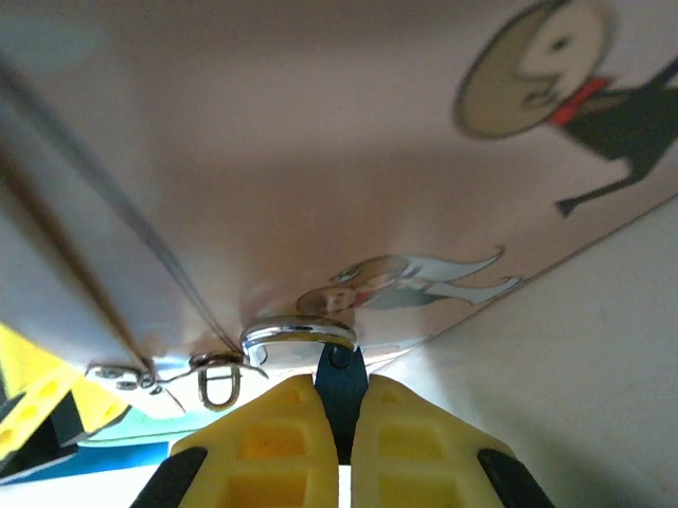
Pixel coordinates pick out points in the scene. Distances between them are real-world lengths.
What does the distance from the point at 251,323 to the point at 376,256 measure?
0.037 m

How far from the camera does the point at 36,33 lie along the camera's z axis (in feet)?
0.111

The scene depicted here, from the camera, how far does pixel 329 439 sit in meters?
0.066

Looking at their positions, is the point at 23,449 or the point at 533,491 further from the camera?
the point at 23,449

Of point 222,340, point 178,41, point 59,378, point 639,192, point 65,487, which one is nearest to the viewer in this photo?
point 178,41

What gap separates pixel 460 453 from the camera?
62 mm

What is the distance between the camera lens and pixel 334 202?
0.190ft

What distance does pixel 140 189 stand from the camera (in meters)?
0.052

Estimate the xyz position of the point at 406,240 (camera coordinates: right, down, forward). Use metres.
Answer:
(0.011, -0.002, 0.069)

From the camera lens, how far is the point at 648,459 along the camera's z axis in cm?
5.5

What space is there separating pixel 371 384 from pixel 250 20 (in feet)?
0.235

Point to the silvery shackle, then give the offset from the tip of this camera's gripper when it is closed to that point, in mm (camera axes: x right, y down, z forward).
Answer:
[297,331], offset (-10, -16, -1)

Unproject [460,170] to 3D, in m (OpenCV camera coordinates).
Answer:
(0.016, -0.011, 0.054)

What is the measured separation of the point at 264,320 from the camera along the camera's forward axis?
0.093m

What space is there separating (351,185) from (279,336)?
0.162 feet

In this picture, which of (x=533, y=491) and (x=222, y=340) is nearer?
(x=533, y=491)

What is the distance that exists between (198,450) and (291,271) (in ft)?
0.105

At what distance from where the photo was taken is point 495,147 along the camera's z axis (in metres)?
0.051
